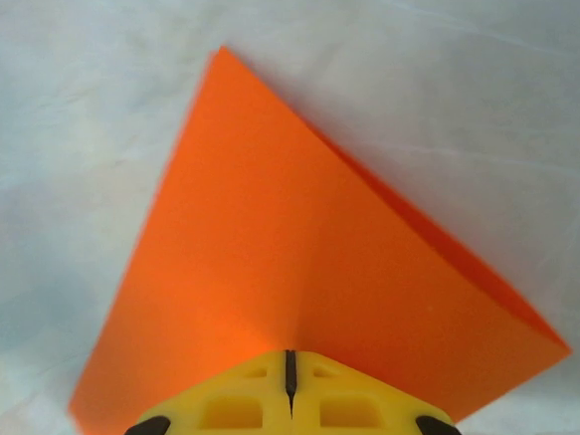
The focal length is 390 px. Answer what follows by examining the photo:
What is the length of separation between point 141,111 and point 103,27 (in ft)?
0.081

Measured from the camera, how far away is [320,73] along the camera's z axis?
0.084 metres

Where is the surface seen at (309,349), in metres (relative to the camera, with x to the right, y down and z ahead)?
(0.005, 0.036, 0.106)

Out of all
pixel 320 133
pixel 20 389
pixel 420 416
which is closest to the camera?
pixel 420 416

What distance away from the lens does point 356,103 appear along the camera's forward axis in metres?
0.083

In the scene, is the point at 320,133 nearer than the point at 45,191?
Yes

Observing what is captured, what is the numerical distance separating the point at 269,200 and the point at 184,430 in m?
0.056

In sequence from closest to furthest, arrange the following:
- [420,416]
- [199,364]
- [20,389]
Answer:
[420,416], [199,364], [20,389]

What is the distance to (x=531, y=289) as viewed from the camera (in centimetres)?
7.7

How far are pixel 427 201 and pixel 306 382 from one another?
0.144ft

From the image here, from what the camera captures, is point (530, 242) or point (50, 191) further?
point (50, 191)

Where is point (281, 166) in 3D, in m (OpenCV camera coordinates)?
(-0.002, -0.012, 0.095)

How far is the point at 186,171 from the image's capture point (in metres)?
0.110

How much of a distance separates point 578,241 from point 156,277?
115 mm

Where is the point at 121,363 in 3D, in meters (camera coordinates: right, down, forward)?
(-0.069, 0.060, 0.157)

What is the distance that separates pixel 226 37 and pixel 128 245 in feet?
0.251

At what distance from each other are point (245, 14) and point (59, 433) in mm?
234

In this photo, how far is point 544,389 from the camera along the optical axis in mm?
82

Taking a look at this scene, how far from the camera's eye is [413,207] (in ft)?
0.274

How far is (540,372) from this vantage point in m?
0.081

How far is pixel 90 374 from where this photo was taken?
0.562 ft

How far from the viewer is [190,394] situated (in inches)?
2.74

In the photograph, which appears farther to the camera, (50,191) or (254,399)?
(50,191)
